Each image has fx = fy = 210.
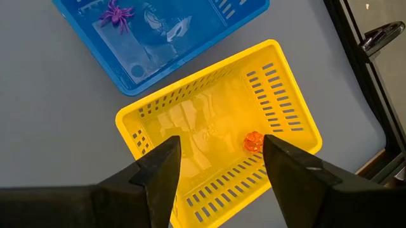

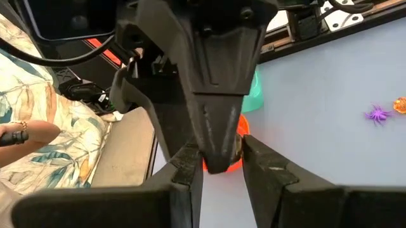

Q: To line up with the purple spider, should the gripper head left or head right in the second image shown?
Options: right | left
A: right
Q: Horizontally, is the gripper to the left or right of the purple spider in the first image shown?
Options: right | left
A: right
